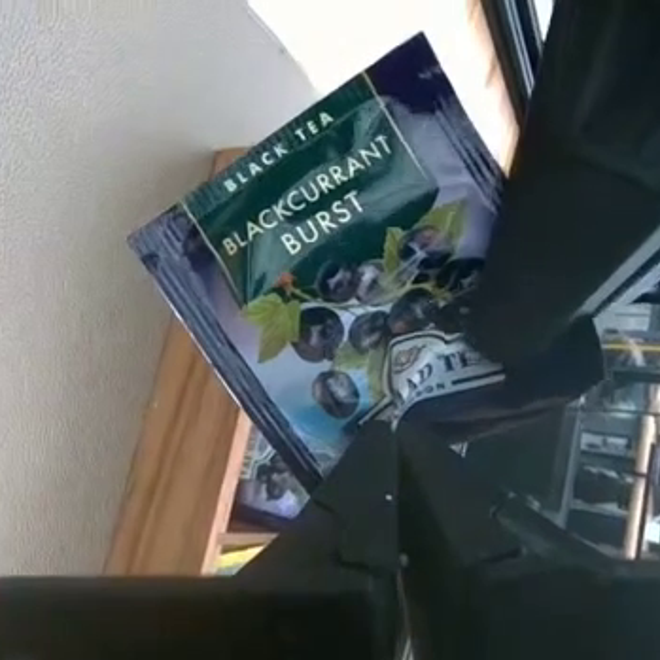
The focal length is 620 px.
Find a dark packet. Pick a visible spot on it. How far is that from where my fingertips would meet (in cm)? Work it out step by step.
Where the fingertips would meet: at (394, 447), depth ≈ 10.9 cm
Dark packet: at (311, 258), depth ≈ 11.2 cm
Ahead = object depth − fingertip depth = 11.2 − 10.9 = 0.3 cm
Right of the fingertips ≈ -1.5 cm
Down from the fingertips ≈ -3.4 cm
Distance = √(ahead² + right² + down²) = √(0.3² + (-1.5)² + (-3.4)²) = 3.7 cm
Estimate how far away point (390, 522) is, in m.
0.07
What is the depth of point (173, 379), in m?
0.25
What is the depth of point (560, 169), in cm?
10.2
